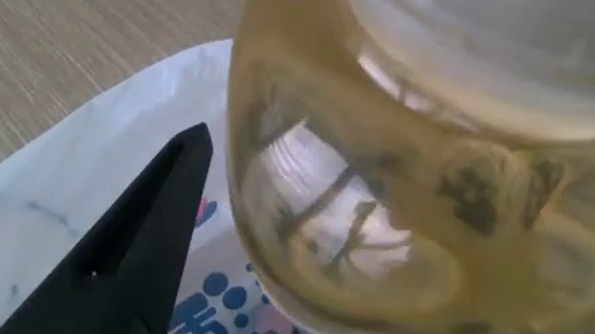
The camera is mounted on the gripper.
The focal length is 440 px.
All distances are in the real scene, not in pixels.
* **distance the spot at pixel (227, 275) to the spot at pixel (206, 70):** 8.5 centimeters
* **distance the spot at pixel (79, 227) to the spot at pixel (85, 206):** 0.8 centimeters
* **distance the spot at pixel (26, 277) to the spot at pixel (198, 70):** 9.8 centimeters
